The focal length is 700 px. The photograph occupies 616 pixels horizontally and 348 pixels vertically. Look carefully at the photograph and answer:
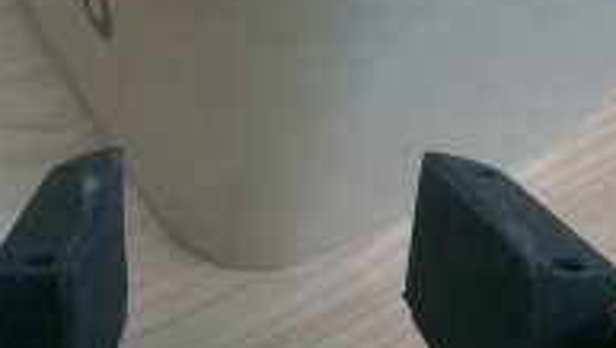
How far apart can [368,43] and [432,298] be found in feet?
0.123

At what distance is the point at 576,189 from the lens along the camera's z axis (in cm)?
19.1

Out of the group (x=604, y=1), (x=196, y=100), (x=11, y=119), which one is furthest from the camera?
(x=11, y=119)

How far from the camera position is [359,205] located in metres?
0.151

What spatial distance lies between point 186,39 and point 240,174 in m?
0.030

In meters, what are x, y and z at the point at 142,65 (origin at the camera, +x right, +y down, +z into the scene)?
(-0.030, -0.020, 0.124)

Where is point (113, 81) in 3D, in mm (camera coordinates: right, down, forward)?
(-41, -19, 142)

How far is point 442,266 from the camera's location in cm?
9.9

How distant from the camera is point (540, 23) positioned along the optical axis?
0.426 ft

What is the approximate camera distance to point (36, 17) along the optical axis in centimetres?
18.2

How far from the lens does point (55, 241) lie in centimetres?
7.5

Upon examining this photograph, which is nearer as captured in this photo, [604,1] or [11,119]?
[604,1]

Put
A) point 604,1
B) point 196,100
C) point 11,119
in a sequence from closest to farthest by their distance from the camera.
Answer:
1. point 196,100
2. point 604,1
3. point 11,119

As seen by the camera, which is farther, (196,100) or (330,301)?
(330,301)

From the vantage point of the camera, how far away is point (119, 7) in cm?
12.1

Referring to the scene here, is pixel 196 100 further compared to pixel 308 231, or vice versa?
pixel 308 231

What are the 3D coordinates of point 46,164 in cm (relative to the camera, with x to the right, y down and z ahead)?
(-6.4, -0.2, 16.2)

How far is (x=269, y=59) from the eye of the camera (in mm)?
102

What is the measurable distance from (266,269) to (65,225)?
0.268 ft

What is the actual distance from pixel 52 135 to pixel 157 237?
0.040 m

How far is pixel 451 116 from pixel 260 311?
0.057 meters

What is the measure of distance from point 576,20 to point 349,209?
5.6cm

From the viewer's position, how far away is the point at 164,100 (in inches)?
4.86
